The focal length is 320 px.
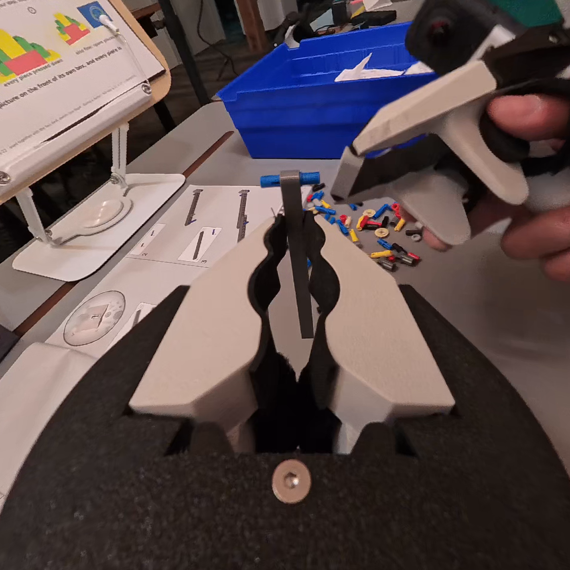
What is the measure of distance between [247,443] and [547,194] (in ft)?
0.73

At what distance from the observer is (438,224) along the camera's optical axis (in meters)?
0.16

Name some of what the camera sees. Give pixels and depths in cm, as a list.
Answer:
- open instruction booklet [170, 246]: 38.4 cm
- blue bin [312, 105]: 36.9 cm
- long dark grey beam [297, 267]: 16.0 cm
- blue pin [311, 178]: 12.6 cm
- white stand [93, 223]: 46.2 cm

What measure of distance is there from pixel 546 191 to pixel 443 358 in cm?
13.9

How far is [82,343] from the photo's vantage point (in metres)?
0.32

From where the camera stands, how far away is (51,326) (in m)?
0.35

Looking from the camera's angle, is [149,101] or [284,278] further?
[149,101]

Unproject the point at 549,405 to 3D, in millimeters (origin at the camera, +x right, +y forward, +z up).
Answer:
(154, 188, -69)

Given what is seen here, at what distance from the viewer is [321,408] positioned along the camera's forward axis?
21.4 cm

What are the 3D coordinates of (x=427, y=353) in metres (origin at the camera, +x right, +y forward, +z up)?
(0.034, 0.076, -0.015)

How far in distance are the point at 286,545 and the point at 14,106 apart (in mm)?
420

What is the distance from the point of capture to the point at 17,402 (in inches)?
11.18

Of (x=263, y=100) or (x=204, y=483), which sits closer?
(x=204, y=483)

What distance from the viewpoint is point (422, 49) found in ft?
0.66

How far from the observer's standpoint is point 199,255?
35.7 centimetres

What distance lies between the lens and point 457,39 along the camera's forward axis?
188 mm
